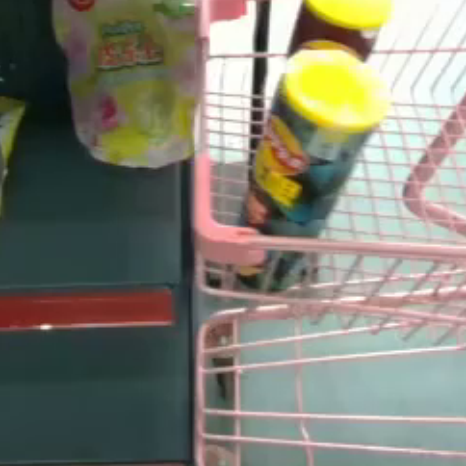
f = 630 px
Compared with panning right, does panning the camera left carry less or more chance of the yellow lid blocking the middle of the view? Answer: less
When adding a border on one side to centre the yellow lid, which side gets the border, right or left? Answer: right
